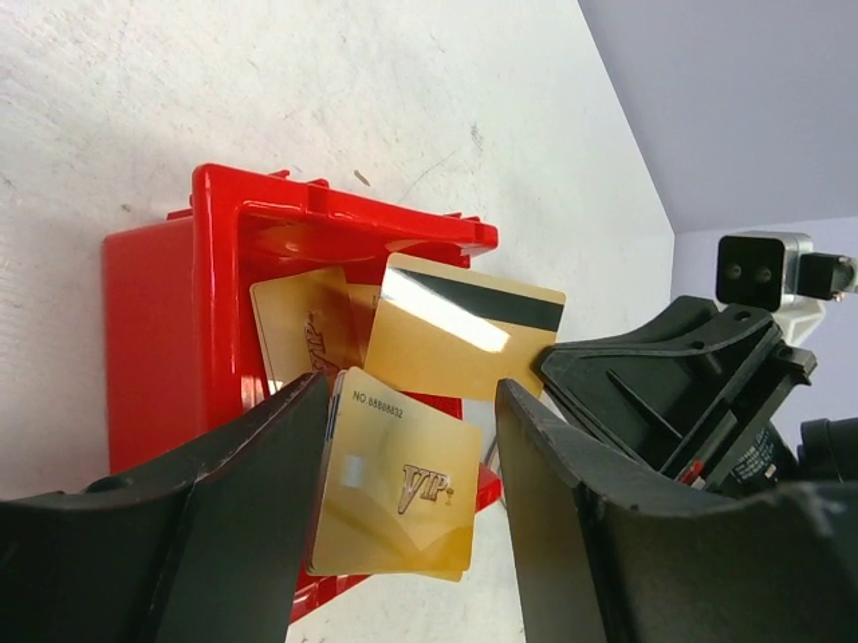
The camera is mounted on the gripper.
### is the credit card seen at (453,328) more right than the gripper fingers
(1) No
(2) Yes
(2)

### is the red plastic bin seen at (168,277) more right than the gripper fingers
(1) No
(2) Yes
(1)

### how far do I still have to push forward to be even with the credit card seen at (453,328)
(1) 485 mm
(2) 107 mm
(3) 228 mm
(4) 50 mm
(4)

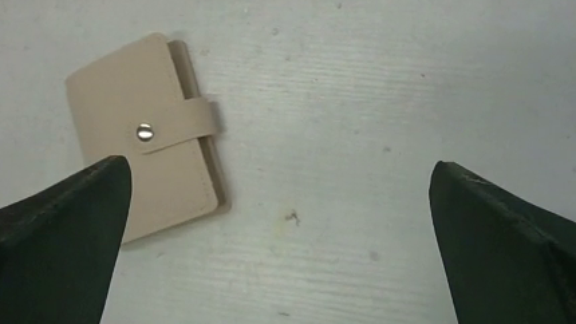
### is the card holder seen at (138,106) more right than the gripper fingers
(1) No
(2) Yes
(1)

### how far do I still have to push forward to be even with the card holder seen at (138,106)
(1) 226 mm
(2) 157 mm
(3) 109 mm
(3)

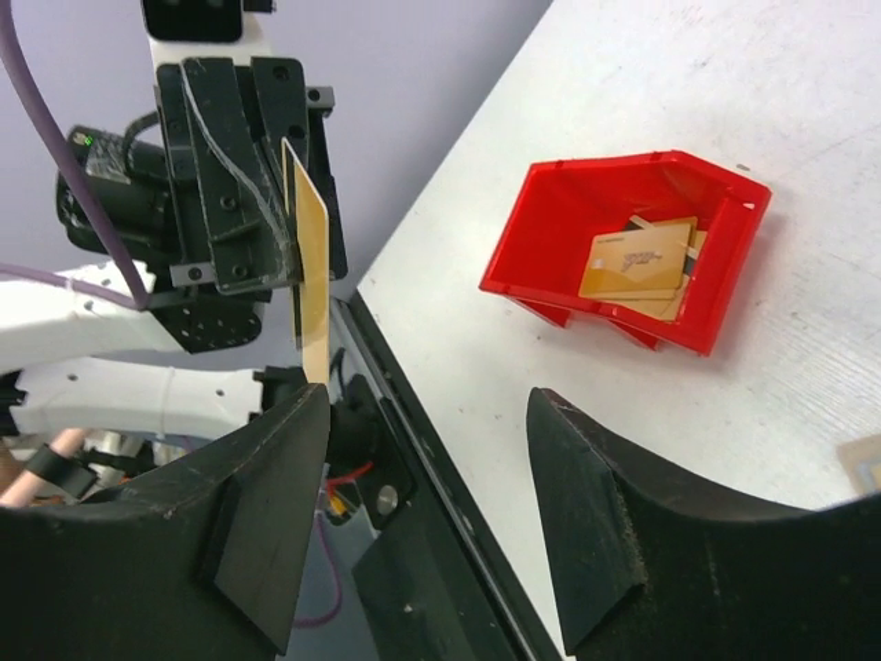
### is the red plastic bin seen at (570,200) more right than the gripper fingers
(1) Yes
(2) No
(1)

### how far do I still have to push forward to be even with the red plastic bin
(1) 187 mm
(2) 302 mm
(2)

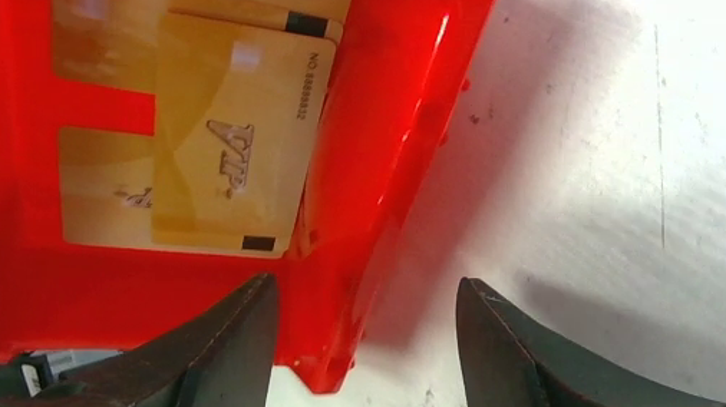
### is the red plastic bin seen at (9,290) more right than the gripper fingers
(1) No
(2) Yes
(1)

### how far do I still have to push forward to be even with the gold credit card seen at (241,89)
(1) 24 mm
(2) 54 mm
(3) 36 mm
(4) 82 mm
(2)

